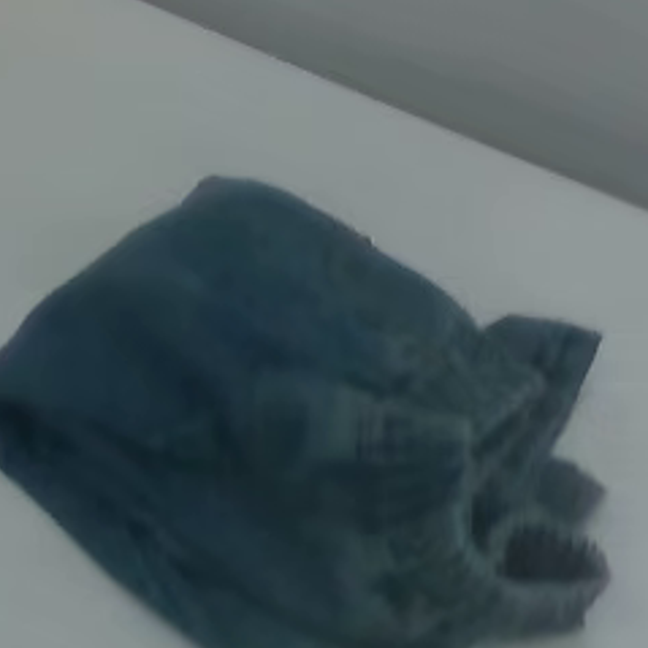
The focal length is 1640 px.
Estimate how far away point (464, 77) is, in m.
0.936
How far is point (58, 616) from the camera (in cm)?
69.3
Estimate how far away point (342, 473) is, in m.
0.651
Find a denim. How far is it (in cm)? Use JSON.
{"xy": [264, 418], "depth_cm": 67.3}
